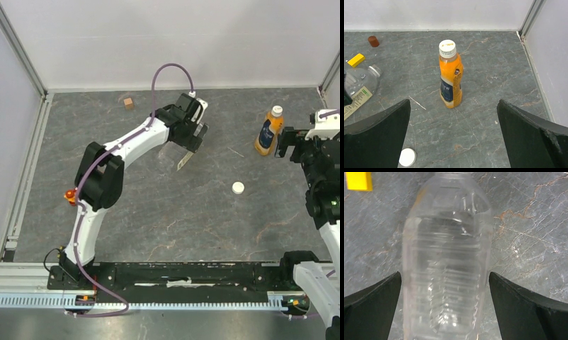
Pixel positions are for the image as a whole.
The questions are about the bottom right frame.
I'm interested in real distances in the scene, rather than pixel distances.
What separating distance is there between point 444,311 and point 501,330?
0.11 meters

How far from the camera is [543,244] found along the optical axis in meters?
0.20

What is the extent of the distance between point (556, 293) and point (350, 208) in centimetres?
30.3

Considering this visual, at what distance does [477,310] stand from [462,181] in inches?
6.82

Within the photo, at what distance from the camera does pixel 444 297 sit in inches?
8.13

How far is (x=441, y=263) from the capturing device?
0.20m

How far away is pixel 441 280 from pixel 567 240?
0.544 feet

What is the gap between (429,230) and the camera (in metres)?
0.19

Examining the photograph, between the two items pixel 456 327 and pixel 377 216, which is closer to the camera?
pixel 377 216

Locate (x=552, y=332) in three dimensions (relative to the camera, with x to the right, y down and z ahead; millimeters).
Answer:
(40, 31, 64)

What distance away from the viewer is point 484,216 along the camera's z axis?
0.613 feet

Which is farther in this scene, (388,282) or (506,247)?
(506,247)

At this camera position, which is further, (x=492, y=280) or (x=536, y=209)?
(x=536, y=209)

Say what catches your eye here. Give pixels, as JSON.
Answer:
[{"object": "clear bottle", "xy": [446, 259]}]

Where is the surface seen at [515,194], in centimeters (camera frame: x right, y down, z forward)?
(7.0, -7.3, 18.3)

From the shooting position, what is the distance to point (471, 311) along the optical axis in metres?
0.22

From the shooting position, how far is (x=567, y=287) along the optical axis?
21.2 centimetres

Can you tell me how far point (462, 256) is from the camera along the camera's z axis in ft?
0.64
